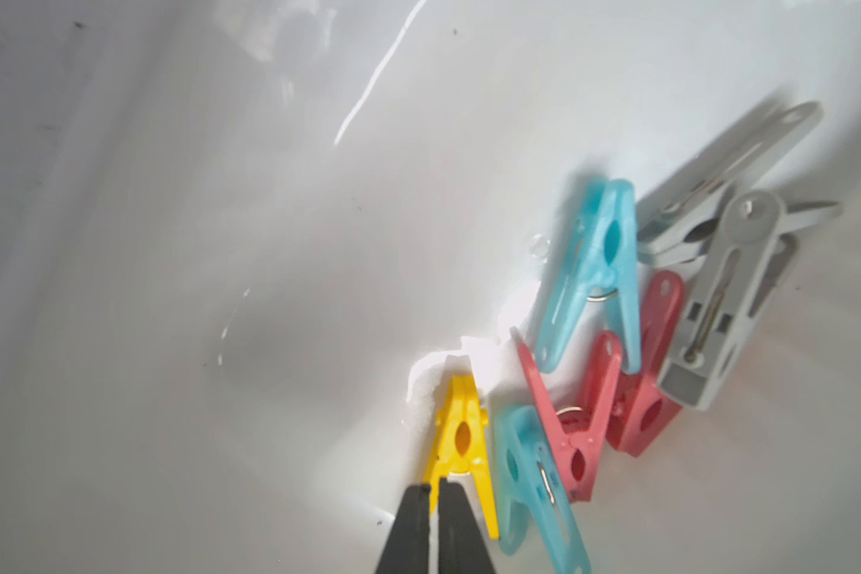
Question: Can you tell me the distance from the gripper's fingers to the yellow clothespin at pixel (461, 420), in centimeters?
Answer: 4.1 centimeters

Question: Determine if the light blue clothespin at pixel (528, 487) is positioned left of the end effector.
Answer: no

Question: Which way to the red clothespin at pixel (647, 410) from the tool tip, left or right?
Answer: right

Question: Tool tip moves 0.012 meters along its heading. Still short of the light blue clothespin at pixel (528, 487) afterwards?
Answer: yes

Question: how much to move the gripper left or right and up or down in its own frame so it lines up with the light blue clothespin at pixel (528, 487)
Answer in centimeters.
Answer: 4.0 centimeters to the right, 3.3 centimeters down

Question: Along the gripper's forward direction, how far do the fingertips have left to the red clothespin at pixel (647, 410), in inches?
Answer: 1.4 inches

